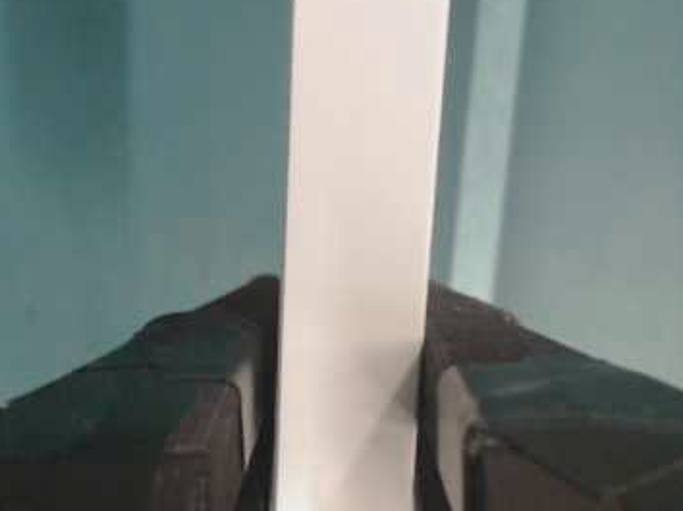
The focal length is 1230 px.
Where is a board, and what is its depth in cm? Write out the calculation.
Location: (365, 78)
Edge pixels: (286, 218), (432, 225)
Size in the image = √((432 − 286)² + (225 − 218)²) = 146 px
Physical size ≈ 1.5 cm
Distance from the camera = focal length × physical size ÷ size in the image = 1230 × 1.5 ÷ 146 = 12.6 cm
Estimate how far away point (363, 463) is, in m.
0.130
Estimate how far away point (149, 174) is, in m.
0.340
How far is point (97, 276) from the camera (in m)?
0.345
